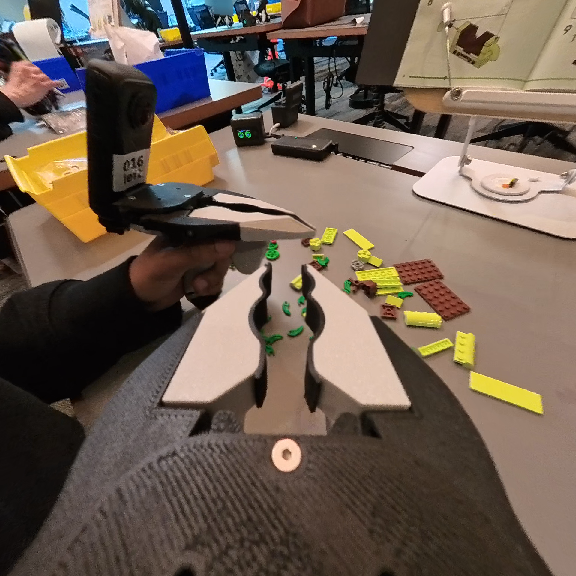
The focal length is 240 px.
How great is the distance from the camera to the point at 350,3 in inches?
81.89

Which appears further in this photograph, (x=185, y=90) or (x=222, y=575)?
(x=185, y=90)

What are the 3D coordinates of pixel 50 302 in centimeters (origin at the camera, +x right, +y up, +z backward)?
(-21.8, -1.3, -22.2)

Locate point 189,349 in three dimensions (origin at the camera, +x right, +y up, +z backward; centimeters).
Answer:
(-3.2, -2.0, -7.8)

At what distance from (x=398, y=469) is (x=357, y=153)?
23.35 inches

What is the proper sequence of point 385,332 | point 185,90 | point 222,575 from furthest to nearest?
point 185,90
point 385,332
point 222,575

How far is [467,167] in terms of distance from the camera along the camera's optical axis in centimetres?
43.1

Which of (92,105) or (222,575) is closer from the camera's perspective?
(222,575)

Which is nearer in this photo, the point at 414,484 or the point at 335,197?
the point at 414,484

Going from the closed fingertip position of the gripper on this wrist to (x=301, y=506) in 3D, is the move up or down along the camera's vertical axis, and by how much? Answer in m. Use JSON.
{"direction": "down", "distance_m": 0.053}

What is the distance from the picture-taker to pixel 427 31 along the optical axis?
28.4 centimetres

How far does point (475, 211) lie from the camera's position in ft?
1.160

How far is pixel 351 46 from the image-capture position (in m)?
1.561

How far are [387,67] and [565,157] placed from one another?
2300mm

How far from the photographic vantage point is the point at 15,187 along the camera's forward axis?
20.90 inches

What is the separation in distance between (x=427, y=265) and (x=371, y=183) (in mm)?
220

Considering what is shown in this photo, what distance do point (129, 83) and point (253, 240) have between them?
0.125m

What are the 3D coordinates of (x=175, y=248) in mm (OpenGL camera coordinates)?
(-98, 35, -211)

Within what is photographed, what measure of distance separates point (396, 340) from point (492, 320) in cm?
23.7

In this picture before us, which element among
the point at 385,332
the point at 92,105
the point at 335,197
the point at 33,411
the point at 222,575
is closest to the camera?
the point at 222,575

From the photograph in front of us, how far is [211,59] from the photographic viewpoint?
4579 millimetres

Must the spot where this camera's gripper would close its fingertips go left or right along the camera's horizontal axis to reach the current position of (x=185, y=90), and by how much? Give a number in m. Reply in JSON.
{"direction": "left", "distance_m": 0.293}

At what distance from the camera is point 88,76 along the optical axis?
0.149 metres

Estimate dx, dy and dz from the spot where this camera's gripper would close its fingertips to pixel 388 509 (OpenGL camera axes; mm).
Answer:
(18, -54, 110)

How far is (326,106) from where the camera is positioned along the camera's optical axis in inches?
71.61

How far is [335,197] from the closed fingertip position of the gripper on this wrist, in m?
0.317

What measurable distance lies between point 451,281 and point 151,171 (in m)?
0.483
